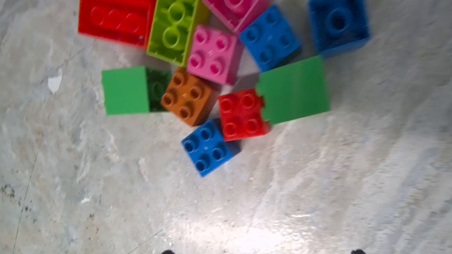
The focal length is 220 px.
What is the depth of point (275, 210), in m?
0.183
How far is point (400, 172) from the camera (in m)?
0.160
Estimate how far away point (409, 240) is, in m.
0.164
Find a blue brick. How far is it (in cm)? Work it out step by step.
Pixel: (208, 148)
Endpoints: (198, 128), (223, 163)
Size in pixels = sqrt((223 - 198)^2 + (163 - 128)^2) = 43 px
Physical size: about 3.2 cm
Distance from the camera = focal length * physical size / size in pixels = 220 * 3.2 / 43 = 16.4 cm
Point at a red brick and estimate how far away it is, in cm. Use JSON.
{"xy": [244, 114], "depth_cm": 16.2}
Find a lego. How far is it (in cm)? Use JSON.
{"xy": [213, 55], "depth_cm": 16.1}
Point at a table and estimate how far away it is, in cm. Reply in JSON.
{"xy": [446, 181], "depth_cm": 15.5}
